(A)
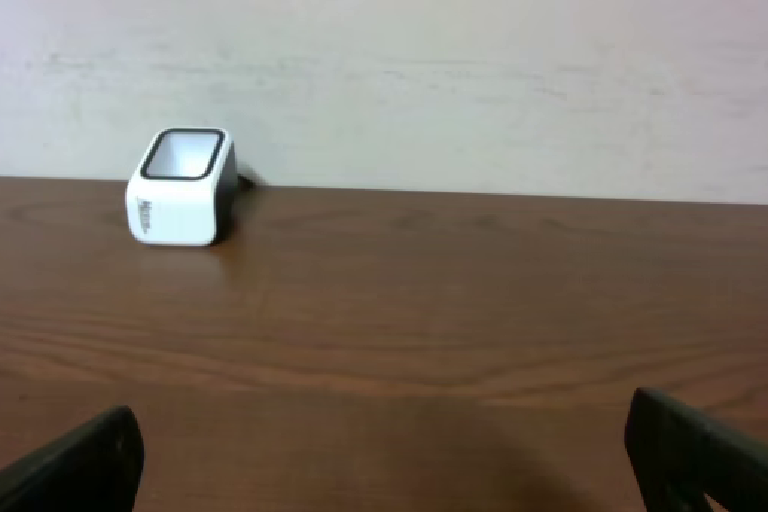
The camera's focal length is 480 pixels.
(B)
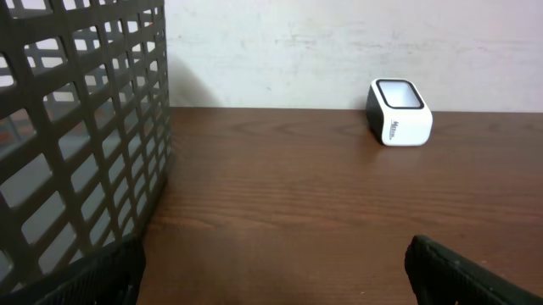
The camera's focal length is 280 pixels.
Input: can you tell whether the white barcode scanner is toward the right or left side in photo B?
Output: Right
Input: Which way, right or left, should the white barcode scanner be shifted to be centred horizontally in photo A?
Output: Right
